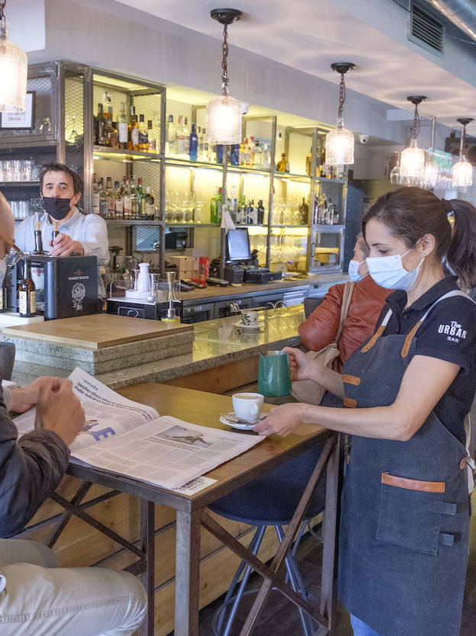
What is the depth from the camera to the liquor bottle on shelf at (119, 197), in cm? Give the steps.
Edges: (119, 183), (118, 219)
Real span parallel to the image plane ≈ 28.9 cm
Apparent span = √((119 − 118)² + (219 − 183)²) = 36 px
Focal length ≈ 670 px
Depth = focal length × real span ÷ apparent span = 670 × 28.9 ÷ 36 = 537.9 cm
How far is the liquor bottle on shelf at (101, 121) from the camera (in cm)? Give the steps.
Edges: (100, 103), (100, 145)
Real span parallel to the image plane ≈ 31.9 cm
Apparent span = 145 − 103 = 42 px
Depth = focal length × real span ÷ apparent span = 670 × 31.9 ÷ 42 = 508.9 cm
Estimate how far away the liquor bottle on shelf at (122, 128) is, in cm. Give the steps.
Edges: (122, 102), (124, 148)
Real span parallel to the image plane ≈ 36.1 cm
Apparent span = √((124 − 122)² + (148 − 102)²) = 46 px
Depth = focal length × real span ÷ apparent span = 670 × 36.1 ÷ 46 = 525.8 cm
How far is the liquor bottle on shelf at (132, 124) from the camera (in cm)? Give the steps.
Edges: (134, 106), (129, 149)
Real span parallel to the image plane ≈ 34.9 cm
Apparent span = √((134 − 129)² + (149 − 106)²) = 43 px
Depth = focal length × real span ÷ apparent span = 670 × 34.9 ÷ 43 = 543.8 cm
